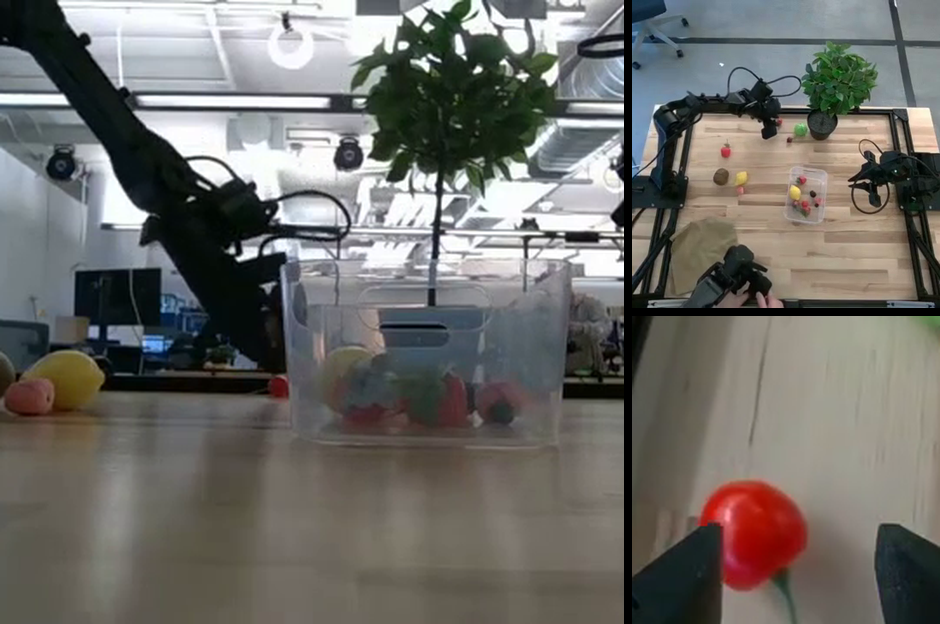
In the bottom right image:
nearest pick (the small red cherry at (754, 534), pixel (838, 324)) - The small red cherry at (754, 534)
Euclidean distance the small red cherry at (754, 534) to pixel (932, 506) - 0.047 meters
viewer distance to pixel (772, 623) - 0.126 meters
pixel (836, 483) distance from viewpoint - 0.134 meters
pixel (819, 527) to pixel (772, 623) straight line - 0.026 meters
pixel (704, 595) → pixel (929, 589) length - 0.035 meters
